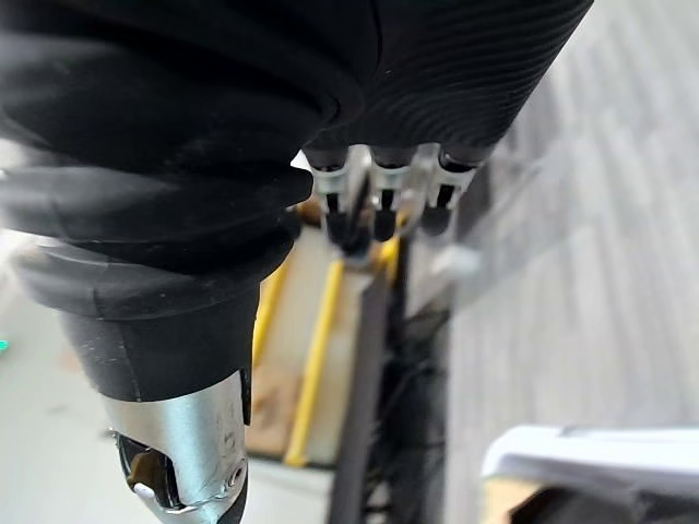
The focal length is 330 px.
| point column 182, row 438 distance from lens | 7.9 centimeters. |
| point column 277, row 191 depth | 6.1 centimeters. |
| 3D distance between point column 473, row 134 and point column 679, row 170 | 92.2 centimeters. |
